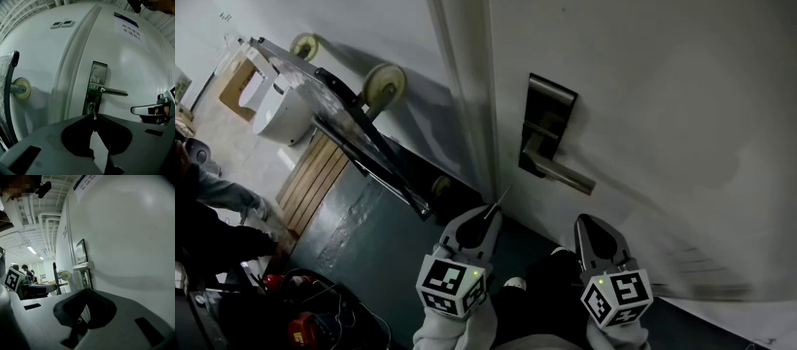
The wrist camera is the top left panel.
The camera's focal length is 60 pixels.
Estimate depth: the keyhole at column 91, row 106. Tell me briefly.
231 millimeters from the camera.
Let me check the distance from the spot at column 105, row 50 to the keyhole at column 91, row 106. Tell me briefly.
It's about 279 millimeters.
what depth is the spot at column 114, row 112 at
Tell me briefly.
Close to 240 millimeters.
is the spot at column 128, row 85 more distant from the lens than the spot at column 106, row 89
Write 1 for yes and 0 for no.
1
